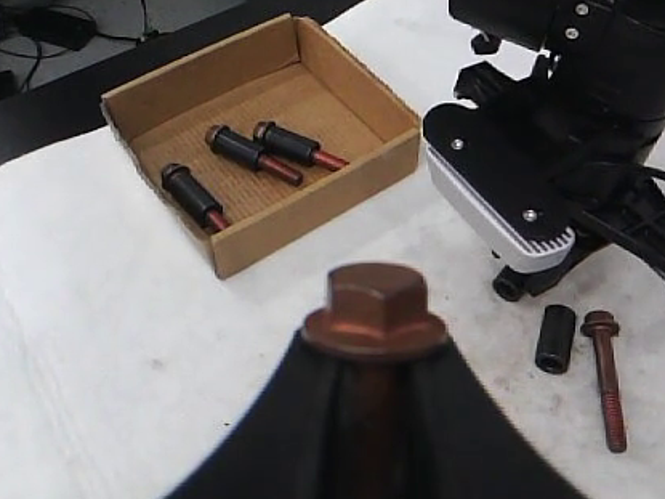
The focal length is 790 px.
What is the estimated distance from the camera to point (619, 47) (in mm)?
310

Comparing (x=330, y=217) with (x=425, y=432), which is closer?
(x=425, y=432)

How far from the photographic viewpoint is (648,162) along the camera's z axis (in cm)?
51.6

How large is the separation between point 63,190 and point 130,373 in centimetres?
15.0

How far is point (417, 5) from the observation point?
630 millimetres

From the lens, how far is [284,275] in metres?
0.476

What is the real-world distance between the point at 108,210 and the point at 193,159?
6.5 centimetres

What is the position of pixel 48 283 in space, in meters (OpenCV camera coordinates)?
(-0.168, 0.019, 0.481)

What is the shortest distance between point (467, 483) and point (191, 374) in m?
0.374

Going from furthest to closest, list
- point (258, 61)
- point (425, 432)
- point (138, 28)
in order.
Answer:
point (138, 28), point (258, 61), point (425, 432)

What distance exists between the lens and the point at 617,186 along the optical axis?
36.4 centimetres

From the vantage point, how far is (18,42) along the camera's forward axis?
1.710m

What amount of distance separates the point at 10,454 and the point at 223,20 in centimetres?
36.8

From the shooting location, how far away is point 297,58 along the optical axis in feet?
1.926

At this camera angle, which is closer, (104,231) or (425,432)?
(425,432)

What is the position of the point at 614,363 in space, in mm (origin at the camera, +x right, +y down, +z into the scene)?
(148, 59, 422)

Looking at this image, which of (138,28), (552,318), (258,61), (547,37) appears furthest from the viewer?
(138,28)

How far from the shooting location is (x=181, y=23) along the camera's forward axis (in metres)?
1.724

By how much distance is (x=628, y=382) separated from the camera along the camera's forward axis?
1.391ft

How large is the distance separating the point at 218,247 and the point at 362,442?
349 mm

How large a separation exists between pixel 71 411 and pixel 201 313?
83 millimetres

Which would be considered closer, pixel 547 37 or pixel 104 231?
pixel 547 37

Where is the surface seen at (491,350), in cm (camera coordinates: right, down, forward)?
(8.7, 5.5, 43.9)
